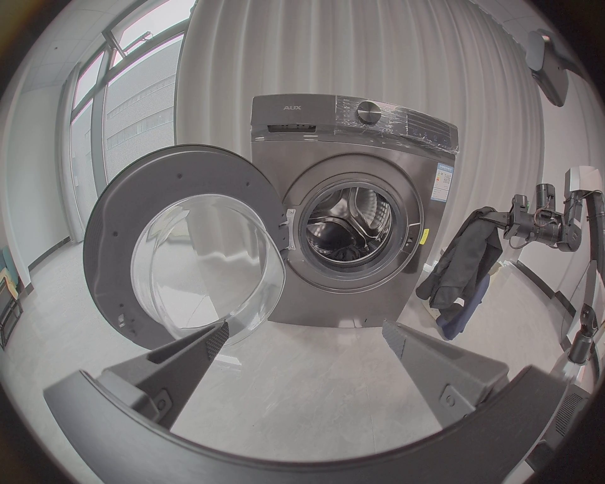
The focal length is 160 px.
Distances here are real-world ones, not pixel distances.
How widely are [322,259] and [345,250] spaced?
0.15m

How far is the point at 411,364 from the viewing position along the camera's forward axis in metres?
0.06

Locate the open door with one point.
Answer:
(183,245)

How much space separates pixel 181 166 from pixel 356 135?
1.242ft

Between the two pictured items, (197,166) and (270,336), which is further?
(270,336)

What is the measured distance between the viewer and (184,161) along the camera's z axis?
19.9 cm

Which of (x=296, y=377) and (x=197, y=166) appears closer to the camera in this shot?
(x=197, y=166)

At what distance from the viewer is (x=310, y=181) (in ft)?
1.39

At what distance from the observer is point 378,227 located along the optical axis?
2.491ft

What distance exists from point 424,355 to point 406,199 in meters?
0.47

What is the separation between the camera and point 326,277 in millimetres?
557

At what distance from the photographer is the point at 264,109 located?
13.05 inches

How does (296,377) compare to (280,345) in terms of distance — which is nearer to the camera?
(296,377)

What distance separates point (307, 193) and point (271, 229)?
146mm

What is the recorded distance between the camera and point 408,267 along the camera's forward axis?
0.51 metres

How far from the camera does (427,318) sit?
0.70 meters

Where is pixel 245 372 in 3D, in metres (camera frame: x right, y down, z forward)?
(-0.212, 0.489, 0.485)

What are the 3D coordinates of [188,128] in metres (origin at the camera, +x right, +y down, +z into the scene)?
(-0.694, -0.691, 0.740)
